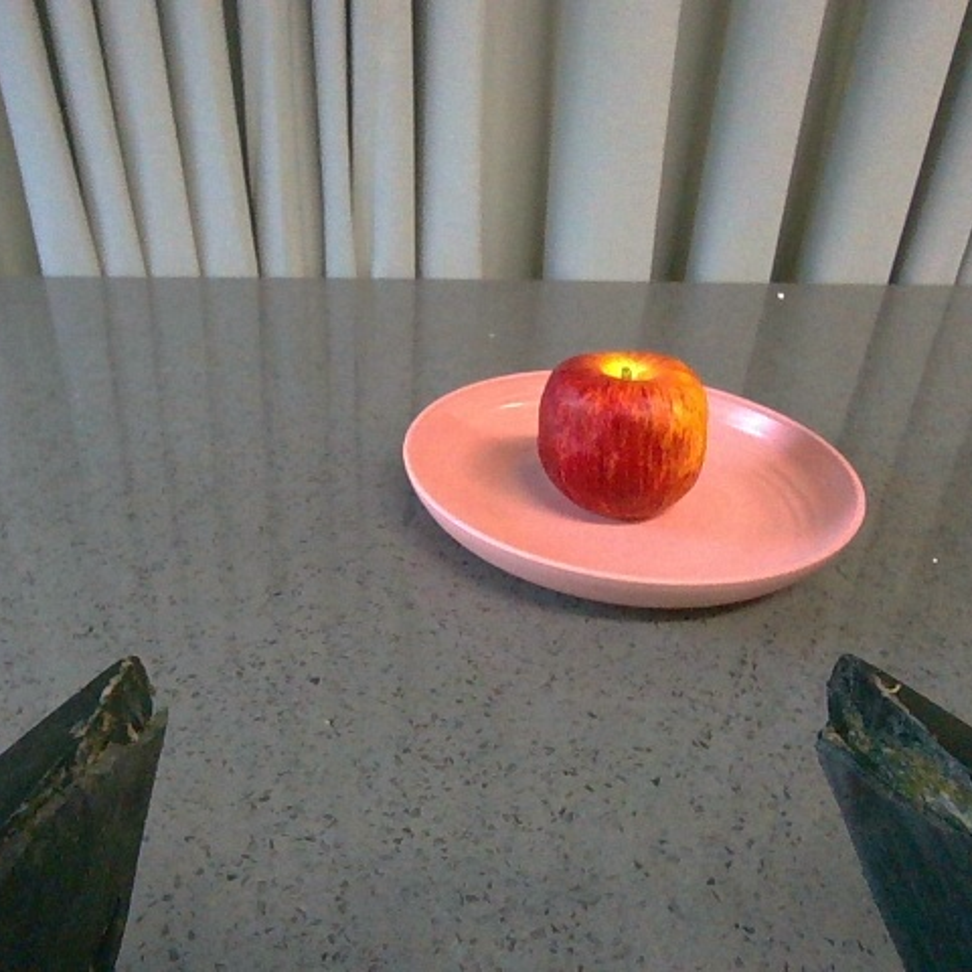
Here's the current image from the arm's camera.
Side offset from my fingertips to the apple seen at column 620, row 414?
=> 7.6 cm to the right
Is the shallow pink plate seen at column 774, row 505 beyond where the jaws end up after a 44 cm advance along their pointing direction? (Y/N)
=> N
would 9 cm of forward travel leave the gripper short of the apple seen at column 620, row 414
(Y/N)
=> Y
Is the shallow pink plate seen at column 774, row 505 located on the left relative to the gripper in this image? (Y/N)
=> N
